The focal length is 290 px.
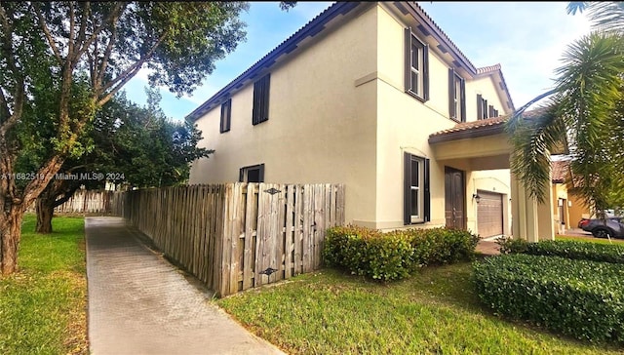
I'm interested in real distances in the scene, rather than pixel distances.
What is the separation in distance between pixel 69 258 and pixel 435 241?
8931mm

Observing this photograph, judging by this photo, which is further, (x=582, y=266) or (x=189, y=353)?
(x=582, y=266)

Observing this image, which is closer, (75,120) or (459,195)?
(75,120)

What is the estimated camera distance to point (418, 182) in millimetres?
7887

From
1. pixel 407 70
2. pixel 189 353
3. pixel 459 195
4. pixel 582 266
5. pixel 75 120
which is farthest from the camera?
pixel 459 195

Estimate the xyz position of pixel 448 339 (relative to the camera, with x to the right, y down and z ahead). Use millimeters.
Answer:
(1648, 1953, 3430)

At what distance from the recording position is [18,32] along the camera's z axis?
5.39 meters

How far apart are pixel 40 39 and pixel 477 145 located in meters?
10.2

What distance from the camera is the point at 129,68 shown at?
7023 mm

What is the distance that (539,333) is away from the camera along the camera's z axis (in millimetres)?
3715

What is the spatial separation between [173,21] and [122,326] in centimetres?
555

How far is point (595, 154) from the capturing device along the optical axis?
484 cm

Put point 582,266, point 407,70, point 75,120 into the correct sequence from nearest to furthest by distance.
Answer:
point 582,266 < point 75,120 < point 407,70

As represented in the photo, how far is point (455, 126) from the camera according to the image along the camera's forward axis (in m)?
9.47

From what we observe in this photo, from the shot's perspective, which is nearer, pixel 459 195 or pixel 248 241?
pixel 248 241

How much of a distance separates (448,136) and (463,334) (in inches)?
227

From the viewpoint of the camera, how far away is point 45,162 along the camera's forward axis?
6.00 m

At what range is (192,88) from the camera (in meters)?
9.52

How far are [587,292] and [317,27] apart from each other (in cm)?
786

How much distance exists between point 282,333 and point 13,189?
622cm

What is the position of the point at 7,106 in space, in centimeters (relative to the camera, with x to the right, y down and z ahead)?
(-623, -144, 582)

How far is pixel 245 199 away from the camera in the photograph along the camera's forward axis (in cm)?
519

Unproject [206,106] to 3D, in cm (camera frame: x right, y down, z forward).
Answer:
(-560, -374, 1510)
